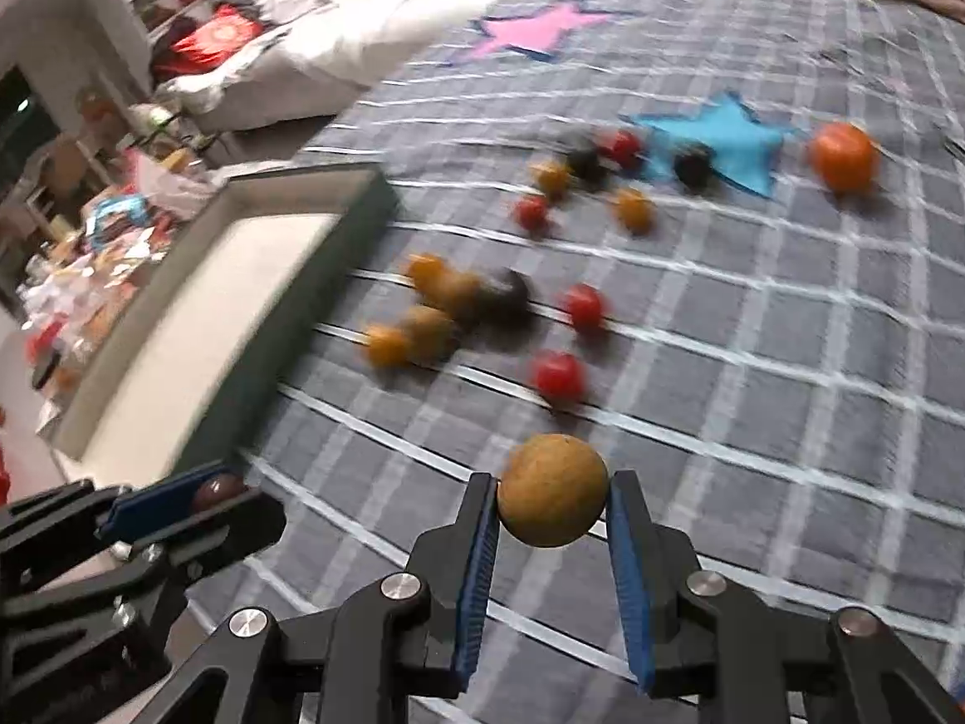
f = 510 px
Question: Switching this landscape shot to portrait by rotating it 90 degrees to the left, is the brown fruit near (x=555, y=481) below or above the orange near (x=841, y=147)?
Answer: Below

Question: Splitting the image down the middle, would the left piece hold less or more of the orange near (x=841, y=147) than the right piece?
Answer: Less

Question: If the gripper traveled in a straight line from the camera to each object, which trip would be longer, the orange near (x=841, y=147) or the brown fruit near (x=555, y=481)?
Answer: The orange

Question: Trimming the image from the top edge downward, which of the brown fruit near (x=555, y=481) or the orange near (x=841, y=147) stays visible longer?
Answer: The brown fruit

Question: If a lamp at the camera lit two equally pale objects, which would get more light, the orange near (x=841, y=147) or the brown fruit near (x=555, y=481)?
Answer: The brown fruit

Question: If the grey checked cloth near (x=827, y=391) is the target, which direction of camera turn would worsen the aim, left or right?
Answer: Left

